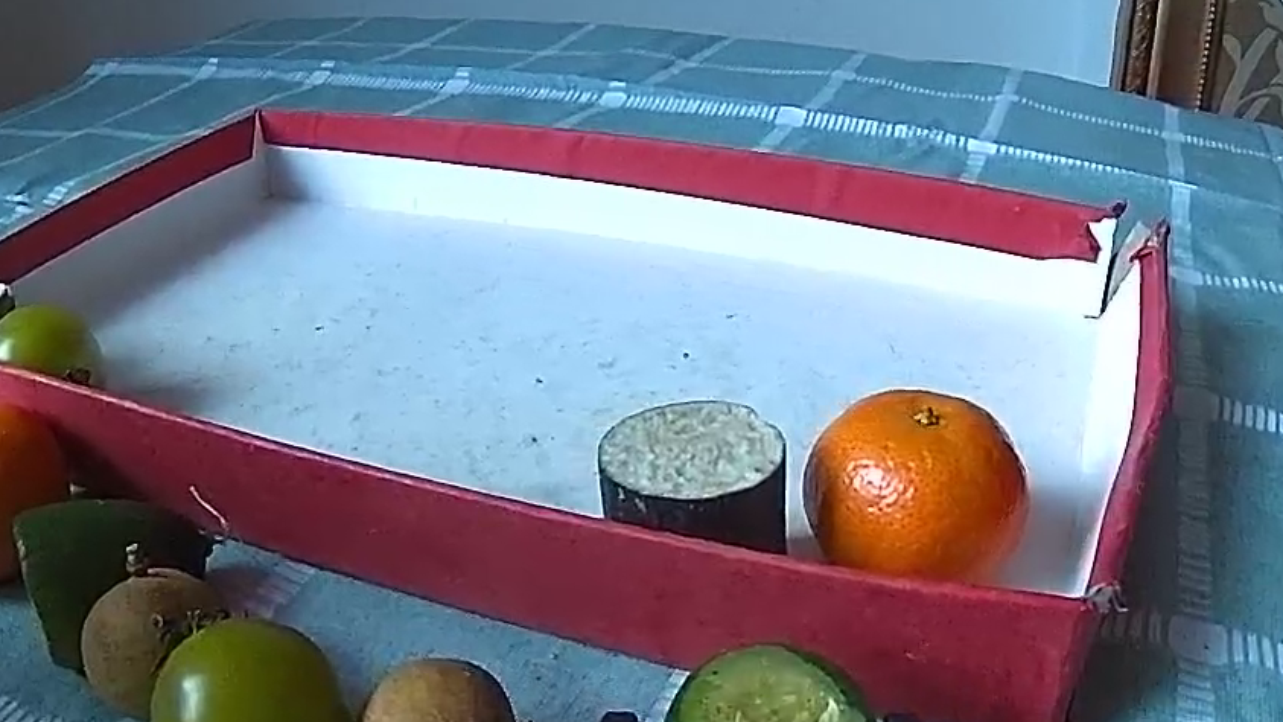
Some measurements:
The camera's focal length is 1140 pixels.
Of the two upright gridlines in a rule-of-thirds overlay, which one, left or right, is closer to the green fruit at (44,340)? Left.
Suppose the dark cut chunk and the green fruit at (44,340) trade spots. Would the dark cut chunk then be the one farther right in the image? No.
Cropping away the upper part of the picture bit by bit, which of the green fruit at (44,340) or the dark cut chunk is the last to remain? The dark cut chunk.
If the orange at (916,485) gets towed away from the middle of the image, which side goes last, left or right? Left.
Which has fewer pixel columns between it and the image's left edge: the dark cut chunk or the orange at (916,485)? The dark cut chunk.
